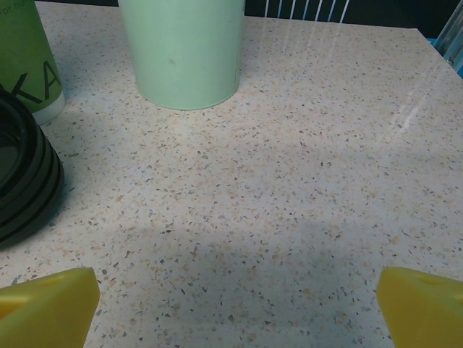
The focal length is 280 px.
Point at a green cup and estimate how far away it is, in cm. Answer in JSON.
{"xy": [185, 41], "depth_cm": 21.4}
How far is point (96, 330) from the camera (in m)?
0.145
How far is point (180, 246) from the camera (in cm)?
17.7
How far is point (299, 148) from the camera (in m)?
0.239
